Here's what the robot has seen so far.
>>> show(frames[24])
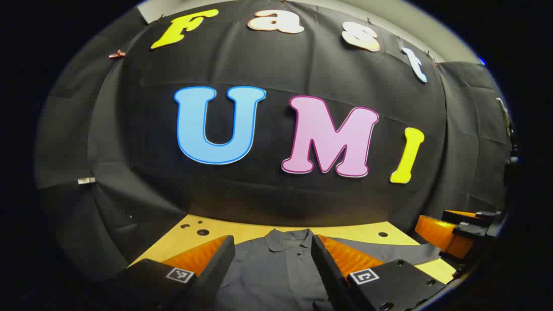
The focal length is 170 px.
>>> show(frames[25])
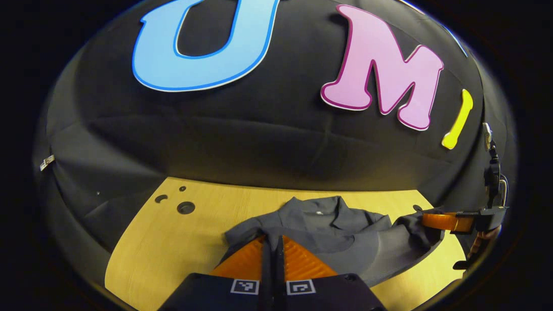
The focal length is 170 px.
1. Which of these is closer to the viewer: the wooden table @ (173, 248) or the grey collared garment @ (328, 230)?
wooden table
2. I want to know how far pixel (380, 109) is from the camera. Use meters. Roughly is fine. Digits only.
0.30
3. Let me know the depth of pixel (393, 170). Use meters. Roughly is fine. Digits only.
0.44
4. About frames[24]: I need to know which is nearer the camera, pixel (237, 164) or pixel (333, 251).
pixel (333, 251)
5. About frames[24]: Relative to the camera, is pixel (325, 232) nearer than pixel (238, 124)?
no
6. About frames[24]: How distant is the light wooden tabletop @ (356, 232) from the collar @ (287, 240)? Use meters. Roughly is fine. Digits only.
0.33
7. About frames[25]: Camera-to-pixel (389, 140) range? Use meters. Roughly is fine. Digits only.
0.36
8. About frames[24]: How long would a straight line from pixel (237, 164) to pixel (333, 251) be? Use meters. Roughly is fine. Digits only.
0.50
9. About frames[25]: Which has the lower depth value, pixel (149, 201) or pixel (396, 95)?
pixel (396, 95)
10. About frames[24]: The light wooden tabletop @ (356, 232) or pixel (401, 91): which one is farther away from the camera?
light wooden tabletop @ (356, 232)
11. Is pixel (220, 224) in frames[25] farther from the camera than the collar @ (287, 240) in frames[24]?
no
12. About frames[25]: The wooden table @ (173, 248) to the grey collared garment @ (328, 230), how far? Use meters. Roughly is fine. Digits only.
0.39
